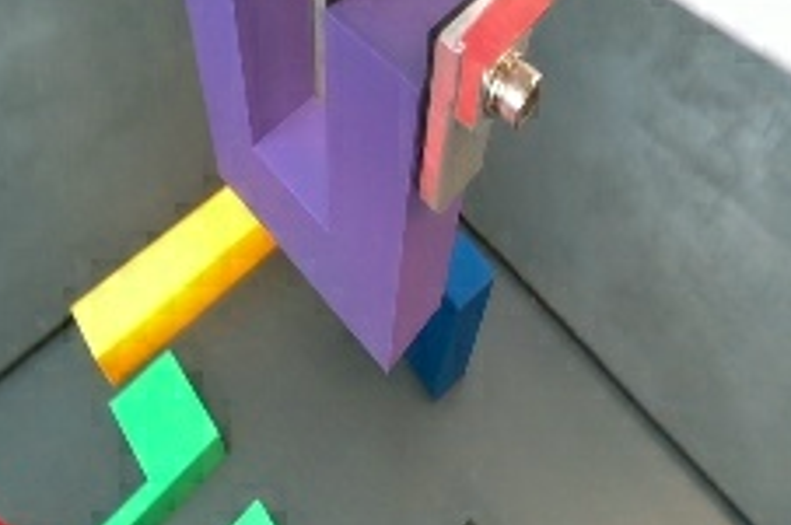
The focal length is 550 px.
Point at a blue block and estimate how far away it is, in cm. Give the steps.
Location: (442, 355)
Edges: (425, 386), (482, 255)
Span in the image = √((482 − 425)² + (386 − 255)²) = 143 px
Actual span ≈ 9.6 cm
Depth = focal length × actual span ÷ span in the image = 550 × 9.6 ÷ 143 = 36.9 cm
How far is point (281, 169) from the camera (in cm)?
20.6
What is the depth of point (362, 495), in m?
0.364
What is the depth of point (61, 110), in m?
0.394
